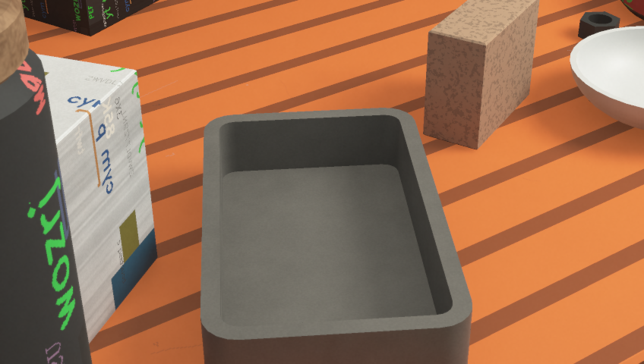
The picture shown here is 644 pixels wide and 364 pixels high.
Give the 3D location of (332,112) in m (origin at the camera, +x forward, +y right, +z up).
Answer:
(0.460, 0.004, 0.030)

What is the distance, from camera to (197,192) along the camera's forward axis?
0.459m

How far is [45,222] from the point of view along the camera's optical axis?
0.268 m

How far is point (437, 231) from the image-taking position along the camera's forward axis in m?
0.386

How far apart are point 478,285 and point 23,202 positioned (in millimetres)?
199

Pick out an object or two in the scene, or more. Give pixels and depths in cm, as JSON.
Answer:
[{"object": "box", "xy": [478, 69], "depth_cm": 46.5}]

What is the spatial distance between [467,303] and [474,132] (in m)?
0.146

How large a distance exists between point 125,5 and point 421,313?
11.99 inches

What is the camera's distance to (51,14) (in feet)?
1.967

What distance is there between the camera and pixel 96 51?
0.575 metres

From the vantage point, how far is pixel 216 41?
58.5 cm

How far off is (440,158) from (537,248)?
2.95 inches

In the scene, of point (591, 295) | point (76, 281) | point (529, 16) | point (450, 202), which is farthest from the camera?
point (529, 16)

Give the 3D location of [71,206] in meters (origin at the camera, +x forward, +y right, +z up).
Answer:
(0.348, -0.081, -0.008)

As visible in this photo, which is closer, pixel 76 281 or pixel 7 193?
pixel 7 193

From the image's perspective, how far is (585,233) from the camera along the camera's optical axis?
16.99 inches

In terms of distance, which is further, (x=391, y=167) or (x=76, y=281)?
(x=391, y=167)

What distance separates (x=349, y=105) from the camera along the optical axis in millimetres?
524
